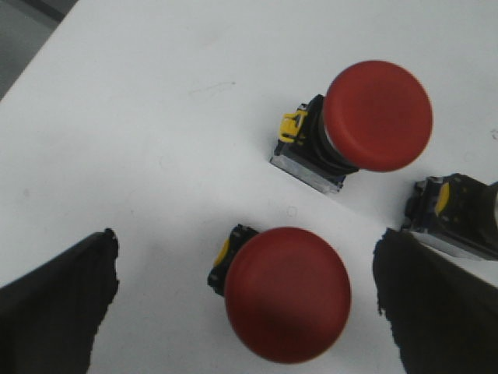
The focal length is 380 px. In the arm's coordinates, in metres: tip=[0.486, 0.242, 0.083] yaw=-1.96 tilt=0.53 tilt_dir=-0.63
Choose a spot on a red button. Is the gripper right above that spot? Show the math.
Red button: at (288, 291)
Going straight down, the gripper lands at: (248, 280)
Offset right in the picture: about 0.013 m
Offset up in the picture: about -0.003 m
Picture right, in the arm's axes = (cos(yaw), sin(yaw)) = (cos(-1.96), sin(-1.96)) = (-0.379, -0.925)
Picture up, in the arm's axes = (-sin(yaw), cos(yaw)) = (0.925, -0.379)
Move = offset right * picture right + offset up * picture up = 0.013 * (-0.379, -0.925) + (-0.003) * (0.925, -0.379) = (-0.008, -0.011) m
Target = tip + move = (0.486, 0.242) + (-0.008, -0.011) = (0.478, 0.231) m
Length of the move = sqrt((-0.008)^2 + (-0.011)^2) = 0.014 m
Lined up (within 0.02 m)? 0.014 < 0.02, so yes
